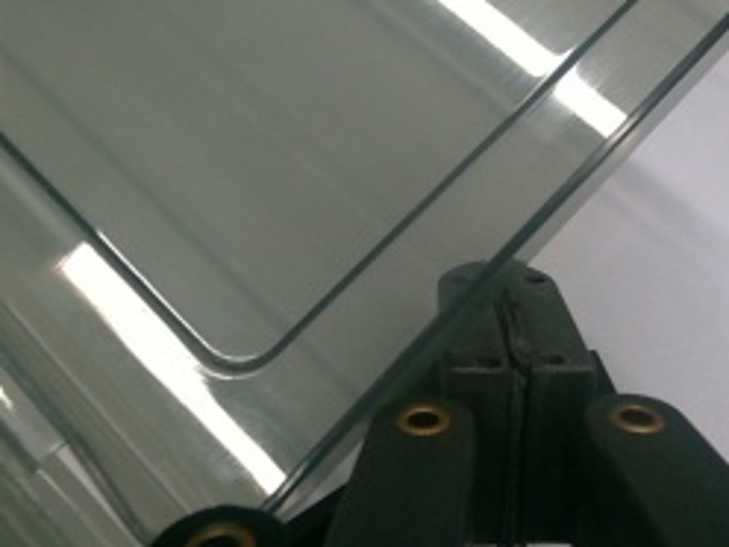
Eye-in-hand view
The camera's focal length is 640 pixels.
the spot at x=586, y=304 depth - 12.0 cm
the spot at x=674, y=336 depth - 11.7 cm
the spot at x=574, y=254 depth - 12.1 cm
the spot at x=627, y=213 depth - 12.9 cm
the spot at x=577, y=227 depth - 12.2 cm
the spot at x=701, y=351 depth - 11.6 cm
